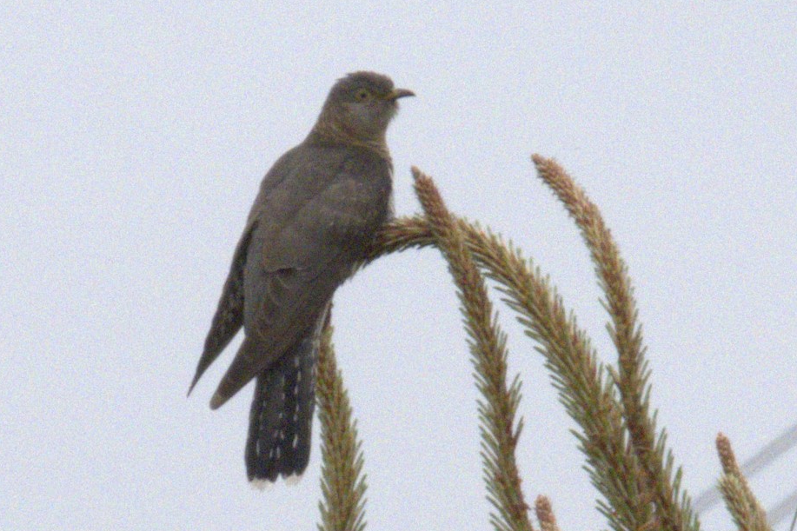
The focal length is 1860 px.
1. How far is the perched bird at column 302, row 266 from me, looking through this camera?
131.5cm
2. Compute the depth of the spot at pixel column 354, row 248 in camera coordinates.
131.6cm
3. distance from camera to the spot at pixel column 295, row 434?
119.0cm
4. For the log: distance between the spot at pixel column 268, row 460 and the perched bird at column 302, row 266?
17.6cm
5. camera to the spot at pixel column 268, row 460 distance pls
118.7cm
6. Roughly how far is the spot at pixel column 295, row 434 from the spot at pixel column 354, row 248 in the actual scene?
17.6cm
